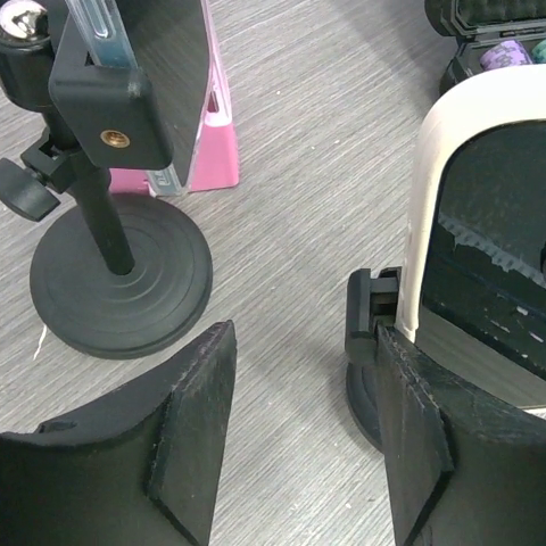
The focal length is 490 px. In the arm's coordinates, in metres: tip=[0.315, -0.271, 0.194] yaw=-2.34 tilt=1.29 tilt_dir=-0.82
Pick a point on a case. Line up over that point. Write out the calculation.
Case: pixel (493, 27)
Spot straight below the gripper: (257, 416)
Gap right in the picture ≈ 0.175 m
Gap up in the picture ≈ 0.301 m
Picture right, in the arm's axes = (cos(yaw), sin(yaw)) = (cos(-2.34), sin(-2.34)) = (-0.696, -0.718)
Picture up, in the arm's axes = (-sin(yaw), cos(yaw)) = (0.718, -0.696)
Move = gap right × picture right + gap up × picture up = 0.175 × (-0.696, -0.718) + 0.301 × (0.718, -0.696) = (0.094, -0.335) m
Target = tip + move = (0.315, -0.271) + (0.094, -0.335) = (0.409, -0.606) m
Length of the move = √(0.094² + (-0.335)²) = 0.348 m
Lined up before the move (within 0.02 m)? 0.348 ≥ 0.02, so no
